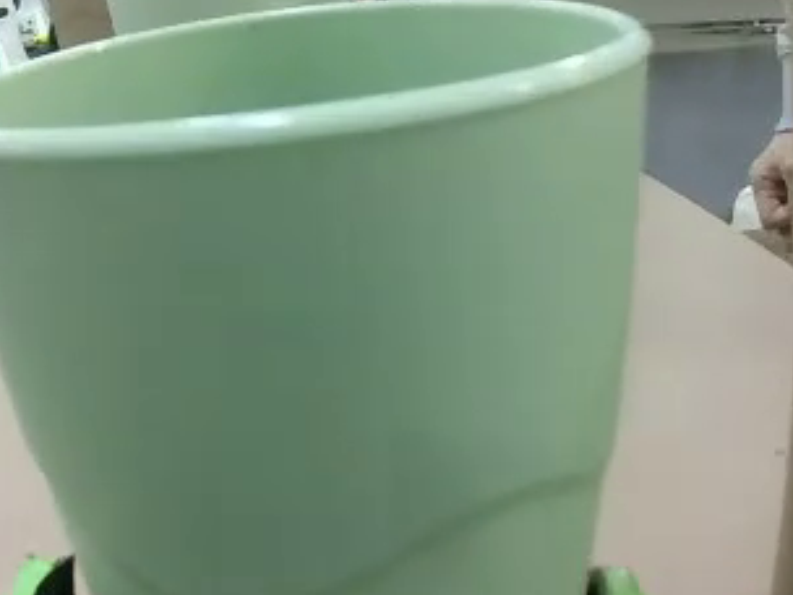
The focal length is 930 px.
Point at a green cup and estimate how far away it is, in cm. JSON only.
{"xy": [301, 262], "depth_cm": 7.1}
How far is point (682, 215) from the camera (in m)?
0.491
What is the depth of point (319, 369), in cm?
7.4
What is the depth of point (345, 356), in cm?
7.4
